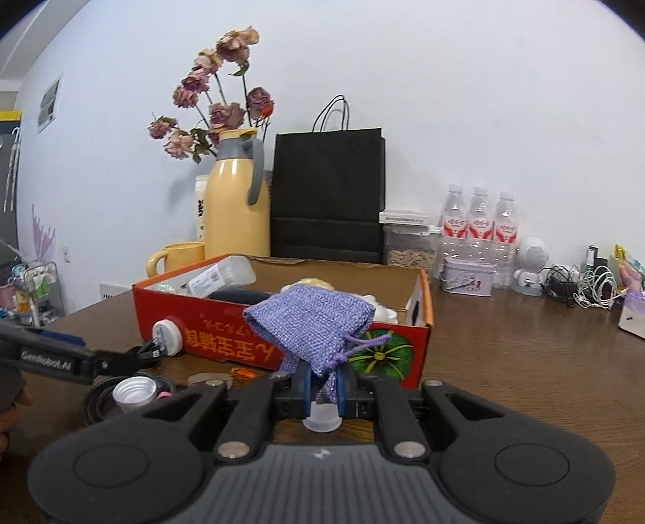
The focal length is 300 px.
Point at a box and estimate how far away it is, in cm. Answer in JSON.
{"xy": [216, 331], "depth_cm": 27.8}
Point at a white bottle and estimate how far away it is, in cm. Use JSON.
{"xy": [480, 222], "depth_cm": 58.9}
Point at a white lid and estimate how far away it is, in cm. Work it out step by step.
Position in the image: (397, 217)
Opposite edges: (378, 216), (430, 219)
Apparent size = √((430 − 378)² + (219 − 216)²) = 52 px
Real size ≈ 9.8 cm
Distance from the camera = focal length × real size / apparent size = 300 × 9.8 / 52 = 56.5 cm
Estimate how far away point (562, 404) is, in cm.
20.6
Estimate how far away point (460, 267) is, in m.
0.548
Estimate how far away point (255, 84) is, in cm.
69.1
